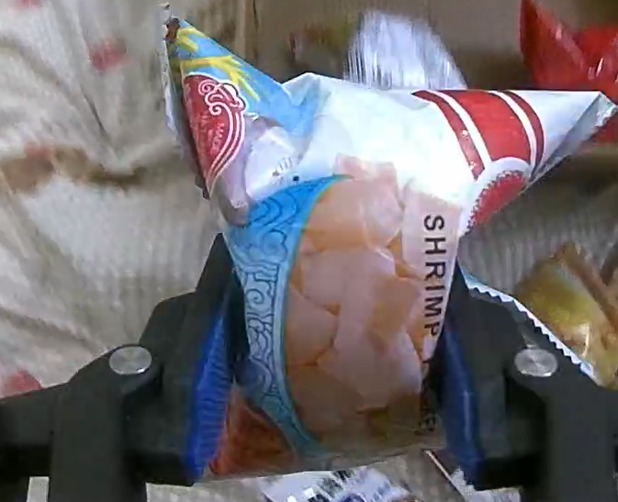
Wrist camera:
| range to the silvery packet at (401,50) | 0.255 m |
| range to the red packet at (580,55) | 0.267 m |
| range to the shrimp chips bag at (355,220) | 0.090 m |
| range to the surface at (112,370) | 0.082 m |
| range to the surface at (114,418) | 0.073 m |
